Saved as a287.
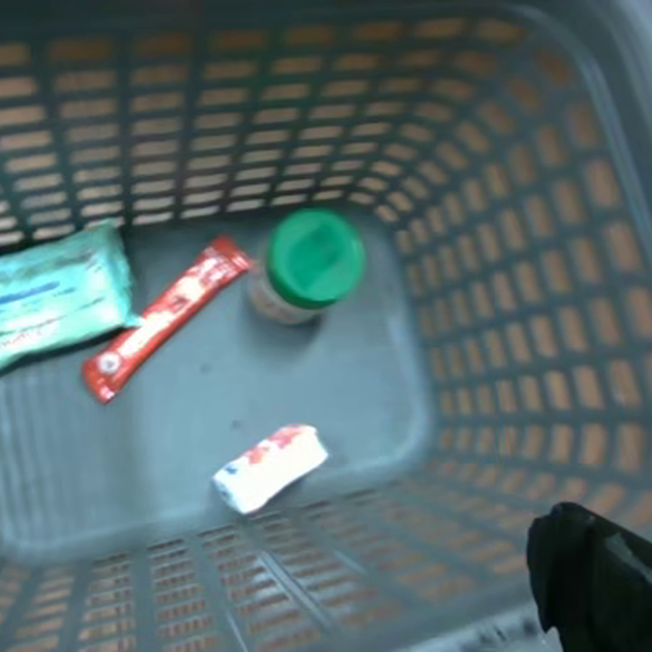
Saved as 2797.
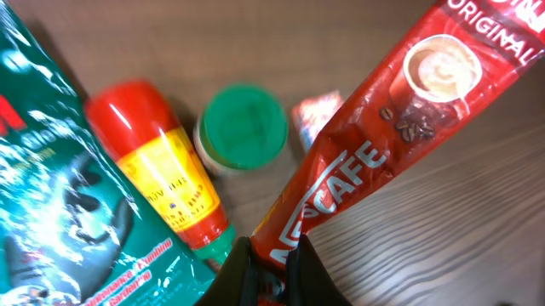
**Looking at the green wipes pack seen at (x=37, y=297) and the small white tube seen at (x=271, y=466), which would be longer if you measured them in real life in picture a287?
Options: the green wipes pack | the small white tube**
the green wipes pack

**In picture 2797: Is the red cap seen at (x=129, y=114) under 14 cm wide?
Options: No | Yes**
Yes

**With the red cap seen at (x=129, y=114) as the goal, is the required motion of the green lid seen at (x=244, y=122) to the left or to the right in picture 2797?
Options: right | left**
left

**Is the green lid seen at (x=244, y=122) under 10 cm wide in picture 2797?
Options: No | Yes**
Yes

